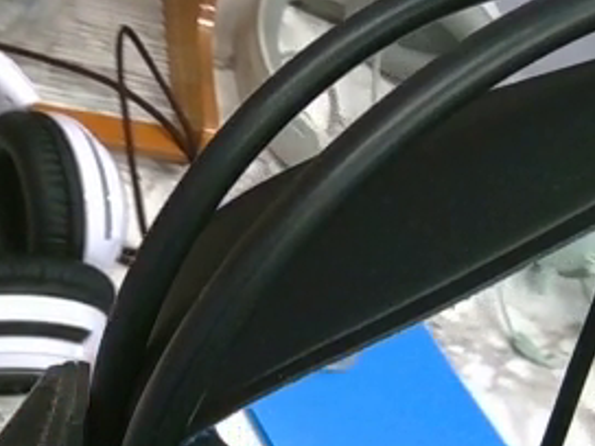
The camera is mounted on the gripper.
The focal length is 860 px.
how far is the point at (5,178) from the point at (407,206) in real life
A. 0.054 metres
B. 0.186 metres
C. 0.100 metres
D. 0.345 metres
D

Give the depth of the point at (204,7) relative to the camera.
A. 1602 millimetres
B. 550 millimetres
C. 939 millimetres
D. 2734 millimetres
B

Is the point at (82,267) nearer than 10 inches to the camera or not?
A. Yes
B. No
B

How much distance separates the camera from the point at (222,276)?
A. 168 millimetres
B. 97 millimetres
B

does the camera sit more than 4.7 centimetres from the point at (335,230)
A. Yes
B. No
A

